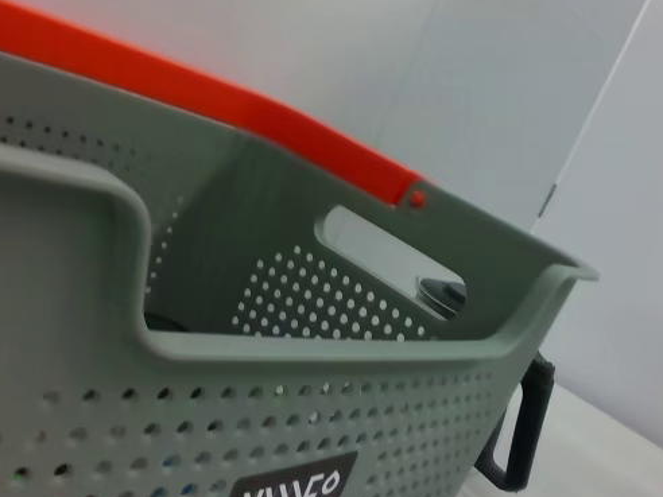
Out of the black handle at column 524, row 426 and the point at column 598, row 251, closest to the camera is the black handle at column 524, row 426.
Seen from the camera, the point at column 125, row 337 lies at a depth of 18 cm.
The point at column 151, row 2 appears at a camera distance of 45 cm.
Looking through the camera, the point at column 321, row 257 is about 49 cm away.
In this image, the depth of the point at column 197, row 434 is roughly 22 cm.
